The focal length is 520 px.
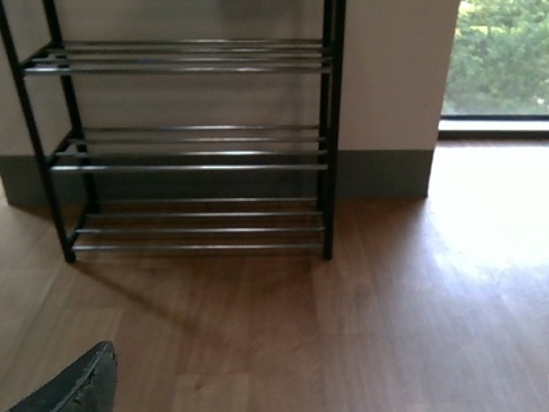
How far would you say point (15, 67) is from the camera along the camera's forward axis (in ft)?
2.848

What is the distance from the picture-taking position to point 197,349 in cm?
80.3

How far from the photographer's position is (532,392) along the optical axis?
0.714 meters

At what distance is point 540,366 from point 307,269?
16.80 inches

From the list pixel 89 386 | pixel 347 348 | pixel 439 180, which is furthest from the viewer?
pixel 439 180

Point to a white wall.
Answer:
[397, 41]

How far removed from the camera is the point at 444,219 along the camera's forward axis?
115.2 cm

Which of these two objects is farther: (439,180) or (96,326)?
(439,180)

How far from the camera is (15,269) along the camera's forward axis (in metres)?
0.989

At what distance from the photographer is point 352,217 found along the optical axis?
1.166 meters

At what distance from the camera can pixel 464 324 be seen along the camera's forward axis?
84.2 centimetres

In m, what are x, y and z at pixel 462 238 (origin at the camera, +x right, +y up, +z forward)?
(0.396, -0.068, 1.084)

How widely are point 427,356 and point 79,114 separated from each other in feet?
2.793

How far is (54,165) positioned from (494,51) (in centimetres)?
121.5

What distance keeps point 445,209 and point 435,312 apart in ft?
1.275

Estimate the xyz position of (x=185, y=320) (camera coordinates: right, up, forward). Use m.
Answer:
(-0.147, -0.191, 0.862)

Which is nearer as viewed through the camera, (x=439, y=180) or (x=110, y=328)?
(x=110, y=328)

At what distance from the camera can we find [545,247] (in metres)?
1.054

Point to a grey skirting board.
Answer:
[384, 173]
